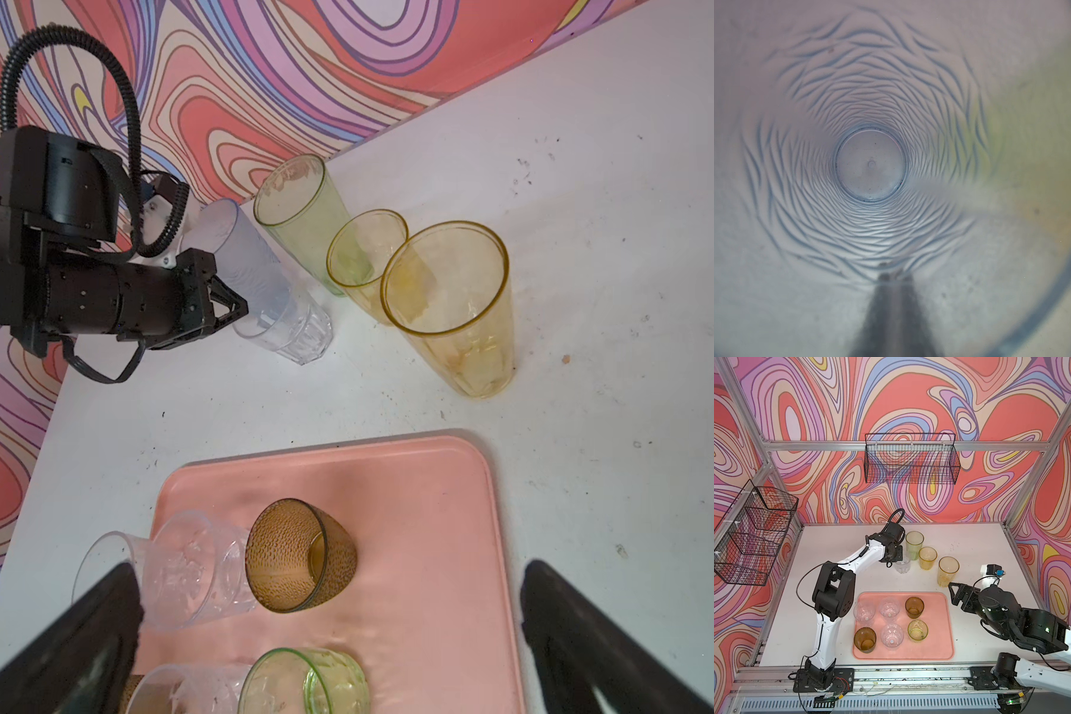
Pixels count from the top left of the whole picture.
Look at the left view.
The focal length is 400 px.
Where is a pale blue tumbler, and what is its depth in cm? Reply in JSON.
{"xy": [242, 256], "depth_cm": 42.6}
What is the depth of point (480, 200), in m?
0.446
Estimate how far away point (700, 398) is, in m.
0.281
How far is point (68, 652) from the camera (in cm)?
7.0
